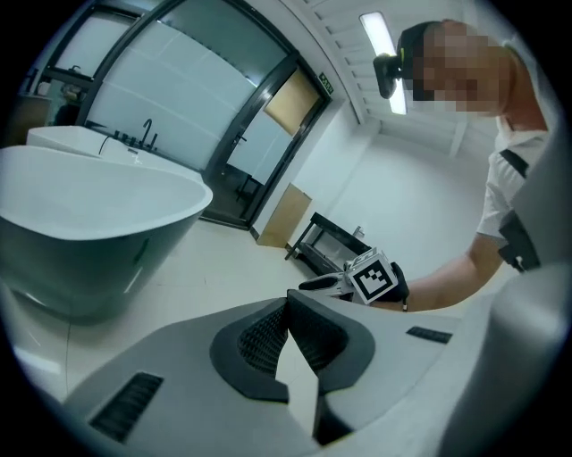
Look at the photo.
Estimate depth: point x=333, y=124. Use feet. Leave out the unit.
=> 5.2
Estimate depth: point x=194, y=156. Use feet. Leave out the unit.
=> 3.8
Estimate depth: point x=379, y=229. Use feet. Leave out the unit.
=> 5.3
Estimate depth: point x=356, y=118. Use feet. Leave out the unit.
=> 5.8
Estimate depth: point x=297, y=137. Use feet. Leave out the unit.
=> 5.6
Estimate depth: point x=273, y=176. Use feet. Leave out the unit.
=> 6.0
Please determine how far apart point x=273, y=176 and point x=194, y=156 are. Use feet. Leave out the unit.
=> 3.4
